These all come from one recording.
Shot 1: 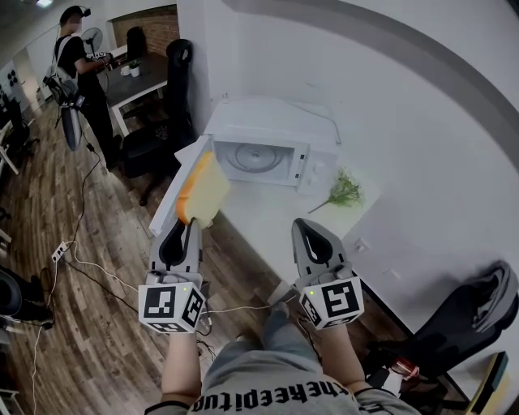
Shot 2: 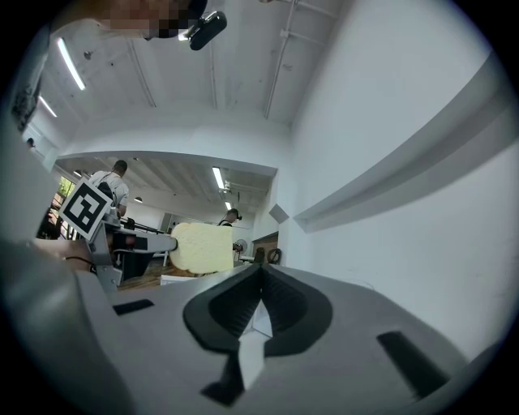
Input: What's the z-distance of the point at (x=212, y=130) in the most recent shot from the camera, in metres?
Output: 1.60
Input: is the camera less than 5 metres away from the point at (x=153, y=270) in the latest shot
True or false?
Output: True.
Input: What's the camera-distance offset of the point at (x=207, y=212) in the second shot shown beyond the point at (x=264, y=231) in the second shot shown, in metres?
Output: 2.46
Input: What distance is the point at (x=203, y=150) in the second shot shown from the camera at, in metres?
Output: 1.48
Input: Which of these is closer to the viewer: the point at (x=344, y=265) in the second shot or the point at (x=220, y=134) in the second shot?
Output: point at (x=344, y=265) in the second shot
